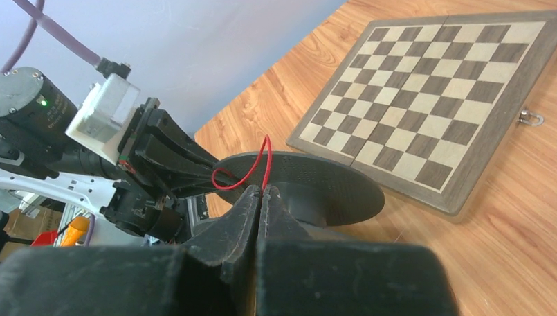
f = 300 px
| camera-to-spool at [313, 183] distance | 27.8 cm. |
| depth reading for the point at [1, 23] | 53.6 cm. |
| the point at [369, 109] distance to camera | 44.9 cm. |
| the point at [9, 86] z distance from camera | 24.1 cm. |
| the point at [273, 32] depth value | 71.8 cm. |
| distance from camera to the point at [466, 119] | 35.7 cm. |
